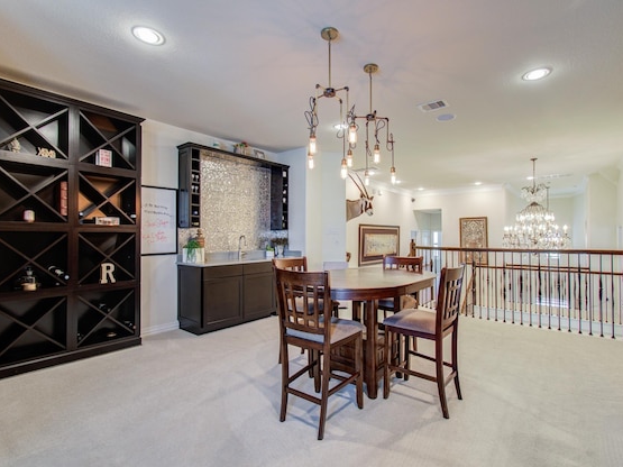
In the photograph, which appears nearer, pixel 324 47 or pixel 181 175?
pixel 324 47

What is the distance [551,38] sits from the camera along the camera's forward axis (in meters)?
2.16

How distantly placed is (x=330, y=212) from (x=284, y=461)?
3.91m

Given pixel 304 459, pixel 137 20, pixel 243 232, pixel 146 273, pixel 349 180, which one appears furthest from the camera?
pixel 349 180

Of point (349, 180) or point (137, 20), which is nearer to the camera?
point (137, 20)

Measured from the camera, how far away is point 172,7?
1.97 m

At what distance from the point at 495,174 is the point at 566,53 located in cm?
487

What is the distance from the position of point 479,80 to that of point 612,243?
615 centimetres

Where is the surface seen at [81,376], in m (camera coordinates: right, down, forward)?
(-1.96, 1.22, 2.82)

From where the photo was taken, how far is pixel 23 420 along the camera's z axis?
2170mm

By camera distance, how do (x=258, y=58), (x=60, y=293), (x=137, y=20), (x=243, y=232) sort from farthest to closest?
(x=243, y=232) > (x=60, y=293) > (x=258, y=58) > (x=137, y=20)

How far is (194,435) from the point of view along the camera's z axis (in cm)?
199

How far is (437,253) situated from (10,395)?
9588 millimetres

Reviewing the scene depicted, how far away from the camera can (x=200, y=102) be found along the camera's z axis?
3.39m

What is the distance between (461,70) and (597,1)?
0.90 meters

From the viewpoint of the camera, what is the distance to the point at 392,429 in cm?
200

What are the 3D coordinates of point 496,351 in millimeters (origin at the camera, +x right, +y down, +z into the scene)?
(1923, 1227, 3263)

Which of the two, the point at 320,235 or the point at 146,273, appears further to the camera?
the point at 320,235

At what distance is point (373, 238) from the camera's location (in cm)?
752

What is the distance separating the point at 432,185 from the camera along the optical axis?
27.2 feet

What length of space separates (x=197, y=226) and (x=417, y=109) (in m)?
2.99

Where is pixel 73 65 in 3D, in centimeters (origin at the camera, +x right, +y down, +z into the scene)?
(-192, -136, 267)

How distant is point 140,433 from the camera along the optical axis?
201 cm
